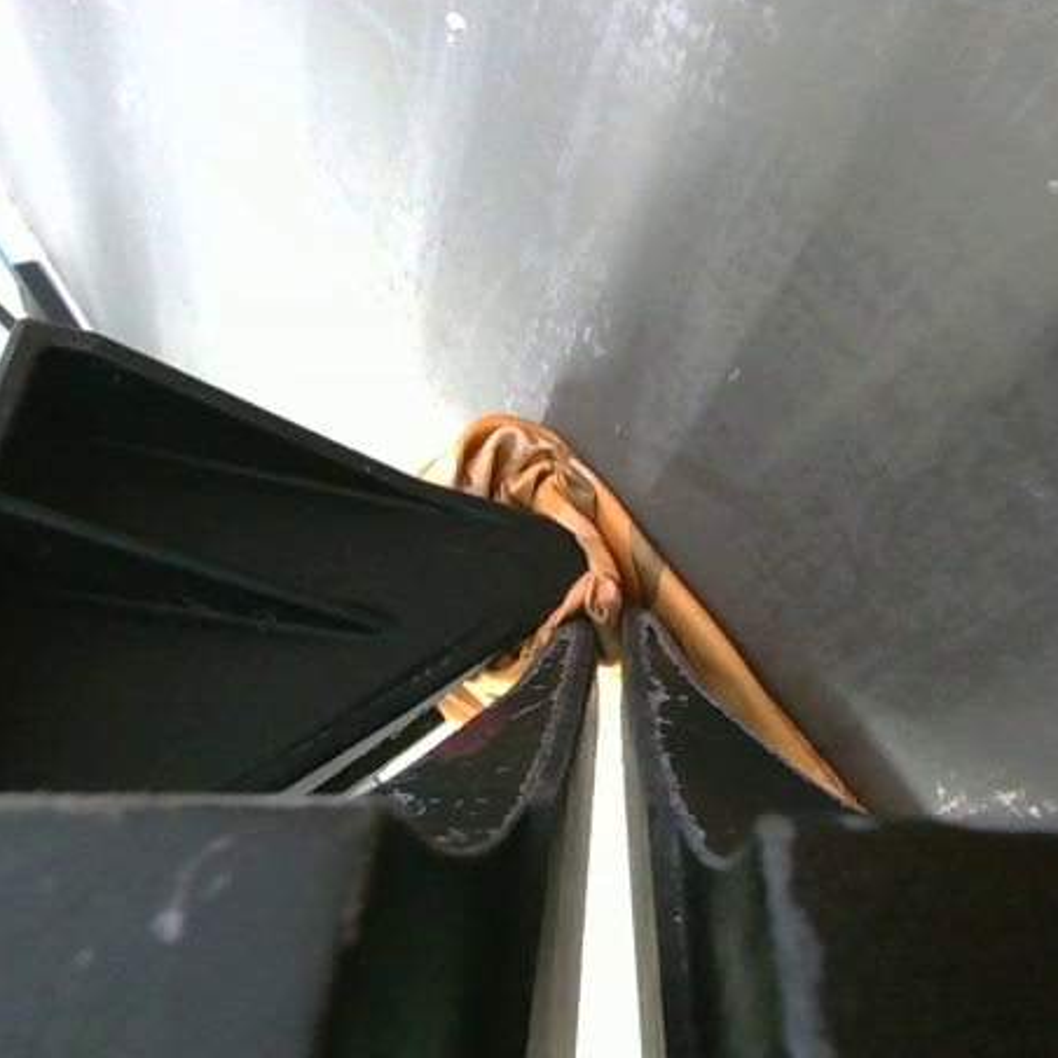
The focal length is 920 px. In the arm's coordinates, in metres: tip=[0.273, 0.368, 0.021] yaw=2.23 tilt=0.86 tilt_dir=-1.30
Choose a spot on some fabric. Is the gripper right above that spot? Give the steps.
Fabric: at (516, 462)
Spot straight below the gripper: (639, 610)
Error right in the image ≈ -0.020 m
Error up in the image ≈ 0.023 m
Image right, in the arm's axes = (cos(yaw), sin(yaw)) = (cos(2.23), sin(2.23)) = (-0.612, 0.790)
Image up, in the arm's axes = (-sin(yaw), cos(yaw)) = (-0.790, -0.612)
Move = error right × image right + error up × image up = -0.020 × (-0.612, 0.790) + 0.023 × (-0.790, -0.612) = (-0.006, -0.030) m
New position = tip + move = (0.273, 0.368) + (-0.006, -0.030) = (0.267, 0.338) m
Distance to move = √((-0.006)² + (-0.030)²) = 0.031 m
Lined up (within 0.02 m)? 0.031 ≥ 0.02, so no
